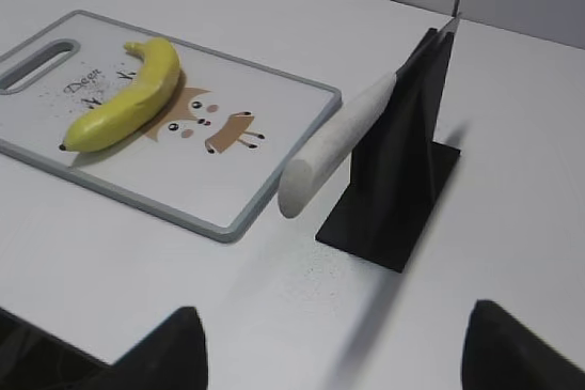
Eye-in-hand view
Of the two, the handle at pixel (323, 152) and the banana, the one nearest the camera is the handle.
The physical width of the handle at pixel (323, 152) comes out to 2.2 cm.
